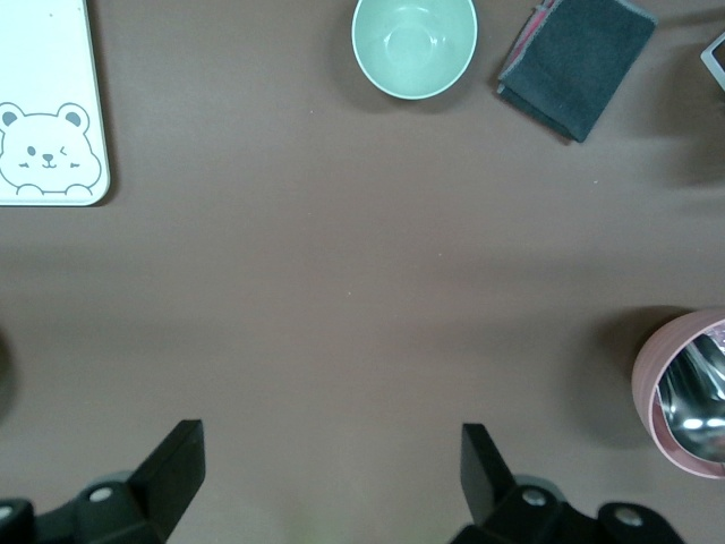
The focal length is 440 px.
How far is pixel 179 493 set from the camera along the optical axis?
5.14 inches

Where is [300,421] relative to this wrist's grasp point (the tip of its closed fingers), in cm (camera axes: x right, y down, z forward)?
(-7.4, 13.3, 41.0)

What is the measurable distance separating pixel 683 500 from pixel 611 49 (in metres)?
0.596

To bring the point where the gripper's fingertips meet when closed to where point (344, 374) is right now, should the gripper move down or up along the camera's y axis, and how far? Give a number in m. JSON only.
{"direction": "down", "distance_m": 0.068}

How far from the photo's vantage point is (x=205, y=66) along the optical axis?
47.2 cm

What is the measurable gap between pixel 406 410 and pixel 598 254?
0.307 metres

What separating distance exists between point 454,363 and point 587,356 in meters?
0.169

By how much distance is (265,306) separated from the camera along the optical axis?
0.536 meters

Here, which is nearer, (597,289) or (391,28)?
(391,28)

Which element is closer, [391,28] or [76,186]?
[391,28]

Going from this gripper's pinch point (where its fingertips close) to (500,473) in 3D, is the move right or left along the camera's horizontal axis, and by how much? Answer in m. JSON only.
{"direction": "right", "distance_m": 0.047}

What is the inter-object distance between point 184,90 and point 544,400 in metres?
0.573

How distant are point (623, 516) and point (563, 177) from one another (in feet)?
1.541

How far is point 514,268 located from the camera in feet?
1.724

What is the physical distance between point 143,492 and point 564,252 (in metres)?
0.511

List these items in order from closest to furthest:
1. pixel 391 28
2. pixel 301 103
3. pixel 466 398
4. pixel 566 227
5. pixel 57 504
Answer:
pixel 391 28
pixel 301 103
pixel 566 227
pixel 466 398
pixel 57 504

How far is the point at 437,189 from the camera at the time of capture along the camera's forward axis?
504mm

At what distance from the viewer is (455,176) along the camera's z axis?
19.69 inches

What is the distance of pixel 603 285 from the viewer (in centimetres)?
53.1

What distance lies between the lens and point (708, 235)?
51.6 centimetres

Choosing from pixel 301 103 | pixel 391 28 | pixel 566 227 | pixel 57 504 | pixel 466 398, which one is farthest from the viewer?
pixel 57 504

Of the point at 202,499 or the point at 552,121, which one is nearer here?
the point at 552,121

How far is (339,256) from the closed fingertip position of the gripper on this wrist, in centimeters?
36.8

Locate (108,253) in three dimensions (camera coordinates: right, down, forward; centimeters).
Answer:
(-30.8, -2.4, 52.1)

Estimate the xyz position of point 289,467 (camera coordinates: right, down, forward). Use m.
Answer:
(-0.102, 0.262, 0.590)

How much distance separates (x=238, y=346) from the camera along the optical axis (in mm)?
549

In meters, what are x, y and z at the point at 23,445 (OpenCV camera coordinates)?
(-0.458, 0.230, 0.582)
